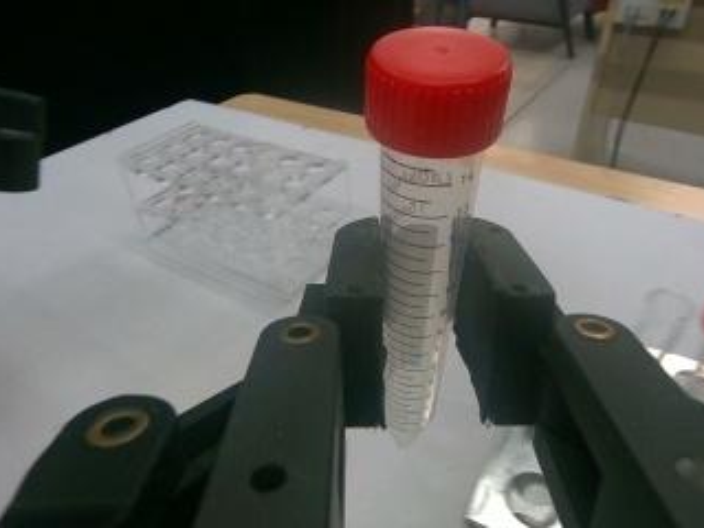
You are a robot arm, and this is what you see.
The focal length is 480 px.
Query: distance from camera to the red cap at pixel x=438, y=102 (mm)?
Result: 55 mm
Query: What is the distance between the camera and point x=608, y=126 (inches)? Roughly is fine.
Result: 56 in
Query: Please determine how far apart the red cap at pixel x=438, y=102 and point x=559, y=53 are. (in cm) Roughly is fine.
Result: 365 cm
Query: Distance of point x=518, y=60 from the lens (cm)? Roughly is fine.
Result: 303 cm
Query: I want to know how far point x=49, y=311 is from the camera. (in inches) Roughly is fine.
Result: 14 in
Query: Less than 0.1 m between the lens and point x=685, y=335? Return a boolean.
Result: false
